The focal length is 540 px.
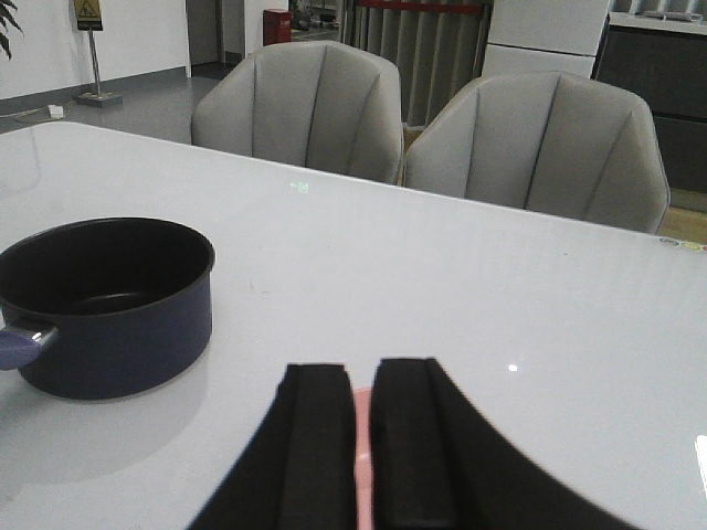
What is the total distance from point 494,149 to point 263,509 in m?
1.039

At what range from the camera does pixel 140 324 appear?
1.290 ft

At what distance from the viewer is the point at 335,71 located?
3.719ft

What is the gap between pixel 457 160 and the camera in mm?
1044

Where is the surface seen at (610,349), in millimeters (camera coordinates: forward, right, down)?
(523, 242, 92)

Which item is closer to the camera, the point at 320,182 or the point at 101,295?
the point at 101,295

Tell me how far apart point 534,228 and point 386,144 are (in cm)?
37.9

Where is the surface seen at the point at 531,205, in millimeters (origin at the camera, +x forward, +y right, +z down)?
(1051, 338, -93)

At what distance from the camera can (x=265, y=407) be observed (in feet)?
1.395

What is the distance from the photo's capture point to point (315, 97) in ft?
3.814

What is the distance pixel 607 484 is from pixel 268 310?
0.325m

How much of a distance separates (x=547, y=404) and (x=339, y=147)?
79.5cm

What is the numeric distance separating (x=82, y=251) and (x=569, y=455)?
447 mm

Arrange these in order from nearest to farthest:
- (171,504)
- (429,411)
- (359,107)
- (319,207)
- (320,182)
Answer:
1. (429,411)
2. (171,504)
3. (319,207)
4. (320,182)
5. (359,107)

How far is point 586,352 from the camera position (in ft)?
1.697

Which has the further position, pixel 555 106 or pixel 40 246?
pixel 555 106

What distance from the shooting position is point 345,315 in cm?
54.5

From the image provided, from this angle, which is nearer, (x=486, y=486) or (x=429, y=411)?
(x=486, y=486)

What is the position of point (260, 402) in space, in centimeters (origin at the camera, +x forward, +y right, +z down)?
(43.0, -7.7, 11.8)

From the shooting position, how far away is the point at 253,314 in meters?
0.535

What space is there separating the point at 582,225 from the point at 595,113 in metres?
0.305

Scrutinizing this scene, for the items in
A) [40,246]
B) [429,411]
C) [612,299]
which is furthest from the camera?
[612,299]

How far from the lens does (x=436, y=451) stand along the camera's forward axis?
82 mm
